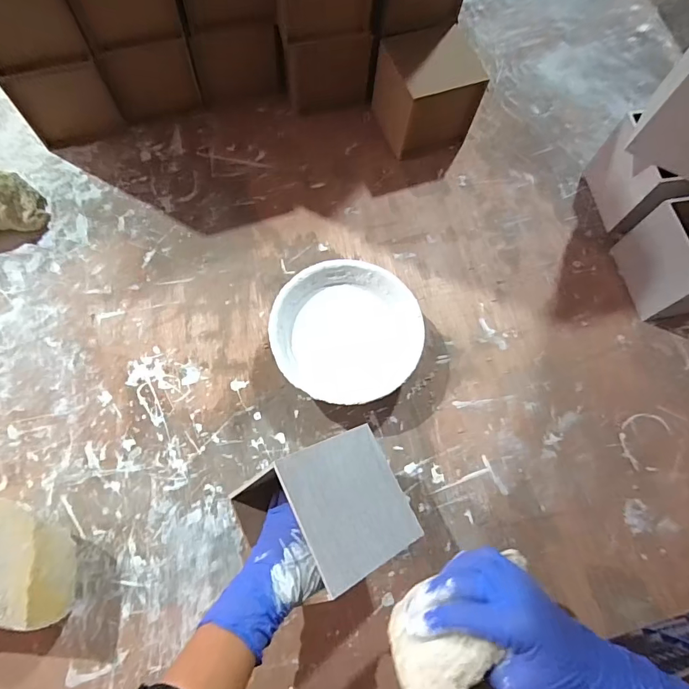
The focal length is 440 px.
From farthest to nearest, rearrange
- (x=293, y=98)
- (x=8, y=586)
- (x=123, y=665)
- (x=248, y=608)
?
(x=293, y=98) → (x=123, y=665) → (x=8, y=586) → (x=248, y=608)

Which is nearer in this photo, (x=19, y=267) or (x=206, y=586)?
(x=206, y=586)

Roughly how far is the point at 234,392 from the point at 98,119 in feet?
1.396

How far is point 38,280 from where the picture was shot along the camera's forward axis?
0.552 m

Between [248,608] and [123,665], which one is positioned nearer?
[248,608]

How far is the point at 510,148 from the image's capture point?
2.235ft

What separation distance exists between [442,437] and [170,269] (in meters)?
0.407

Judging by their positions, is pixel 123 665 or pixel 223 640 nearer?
pixel 223 640

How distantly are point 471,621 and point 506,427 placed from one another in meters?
0.274

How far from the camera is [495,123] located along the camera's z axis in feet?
2.294

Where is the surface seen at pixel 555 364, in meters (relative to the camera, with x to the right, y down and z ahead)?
(0.268, 0.026, 0.556)

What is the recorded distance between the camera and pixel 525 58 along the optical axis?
29.16 inches

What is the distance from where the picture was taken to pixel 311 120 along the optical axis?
67.4cm

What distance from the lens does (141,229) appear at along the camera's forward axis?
0.588 meters

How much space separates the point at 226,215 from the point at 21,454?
37.8 centimetres

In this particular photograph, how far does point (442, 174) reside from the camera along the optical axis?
0.656m

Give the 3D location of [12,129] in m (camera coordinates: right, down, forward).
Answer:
(-0.473, -0.307, 0.625)

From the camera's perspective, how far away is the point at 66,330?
0.532 metres

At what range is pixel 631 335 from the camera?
1.871 feet

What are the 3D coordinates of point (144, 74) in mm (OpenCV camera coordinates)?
(-279, -375, 608)

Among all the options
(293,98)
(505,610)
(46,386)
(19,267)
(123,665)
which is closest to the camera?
(505,610)

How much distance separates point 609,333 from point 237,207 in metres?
0.530

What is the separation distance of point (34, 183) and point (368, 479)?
591 millimetres
